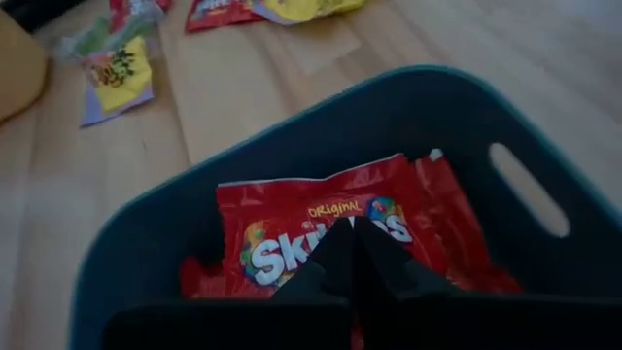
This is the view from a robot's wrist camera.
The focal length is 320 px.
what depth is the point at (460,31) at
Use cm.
Somewhere near 18.6 cm.
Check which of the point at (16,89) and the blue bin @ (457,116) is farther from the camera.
I'd go with the point at (16,89).
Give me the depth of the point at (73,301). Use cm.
The camera is 10.6 cm from the point at (73,301).
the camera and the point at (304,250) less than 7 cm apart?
No.
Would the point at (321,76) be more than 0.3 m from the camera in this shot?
No.
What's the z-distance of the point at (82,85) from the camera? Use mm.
I'd estimate 291 mm.
